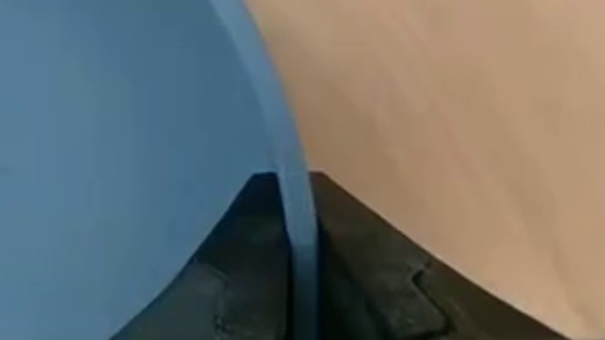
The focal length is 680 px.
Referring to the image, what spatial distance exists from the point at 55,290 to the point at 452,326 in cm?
9.1

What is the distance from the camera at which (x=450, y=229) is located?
0.524ft

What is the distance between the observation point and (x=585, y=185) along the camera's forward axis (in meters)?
0.158

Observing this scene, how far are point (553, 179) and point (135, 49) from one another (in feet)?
0.320

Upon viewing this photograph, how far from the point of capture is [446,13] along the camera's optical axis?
0.514ft

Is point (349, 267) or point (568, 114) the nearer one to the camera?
point (349, 267)

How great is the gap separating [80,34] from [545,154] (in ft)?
0.341

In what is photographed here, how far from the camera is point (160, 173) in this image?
0.122 metres

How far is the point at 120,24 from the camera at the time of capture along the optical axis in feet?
0.375

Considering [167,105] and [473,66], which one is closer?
[167,105]

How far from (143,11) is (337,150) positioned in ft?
0.207

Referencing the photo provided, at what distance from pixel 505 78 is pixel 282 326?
11.0 centimetres

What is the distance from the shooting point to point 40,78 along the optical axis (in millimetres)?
123

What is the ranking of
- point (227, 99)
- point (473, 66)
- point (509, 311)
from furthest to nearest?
1. point (473, 66)
2. point (227, 99)
3. point (509, 311)

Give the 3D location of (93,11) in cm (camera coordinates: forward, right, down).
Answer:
(11.5, -3.7, -2.8)

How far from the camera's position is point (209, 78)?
4.37 inches

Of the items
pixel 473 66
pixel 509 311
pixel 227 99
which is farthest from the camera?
pixel 473 66

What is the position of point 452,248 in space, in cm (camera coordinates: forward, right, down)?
(16.0, 3.3, 1.7)

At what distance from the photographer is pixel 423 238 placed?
16.0 cm

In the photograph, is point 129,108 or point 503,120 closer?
point 129,108

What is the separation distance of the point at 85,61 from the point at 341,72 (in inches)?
2.43

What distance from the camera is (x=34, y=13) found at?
118mm

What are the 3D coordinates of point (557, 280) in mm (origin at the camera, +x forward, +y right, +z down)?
(160, 56, 24)
